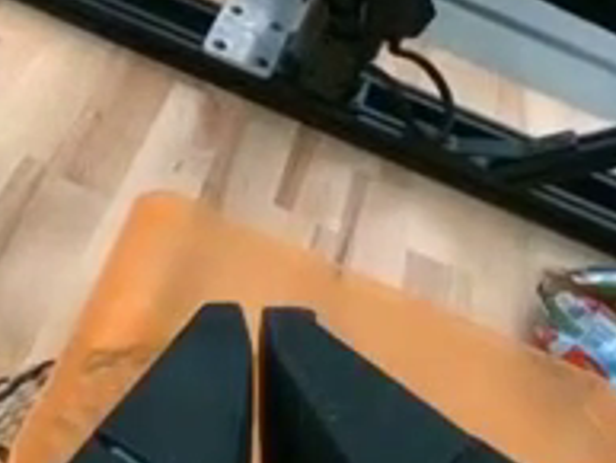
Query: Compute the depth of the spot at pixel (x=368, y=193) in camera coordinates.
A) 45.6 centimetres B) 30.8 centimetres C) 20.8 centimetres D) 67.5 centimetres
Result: D)
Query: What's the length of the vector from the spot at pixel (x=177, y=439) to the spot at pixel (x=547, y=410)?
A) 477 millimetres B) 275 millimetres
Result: A)
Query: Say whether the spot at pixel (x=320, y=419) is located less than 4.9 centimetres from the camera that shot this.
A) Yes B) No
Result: B)
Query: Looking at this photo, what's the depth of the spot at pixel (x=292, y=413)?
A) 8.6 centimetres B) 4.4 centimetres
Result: A)
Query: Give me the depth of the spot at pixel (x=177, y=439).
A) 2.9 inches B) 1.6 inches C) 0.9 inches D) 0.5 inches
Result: A)
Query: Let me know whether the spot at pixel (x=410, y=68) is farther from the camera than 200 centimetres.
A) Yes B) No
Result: B)
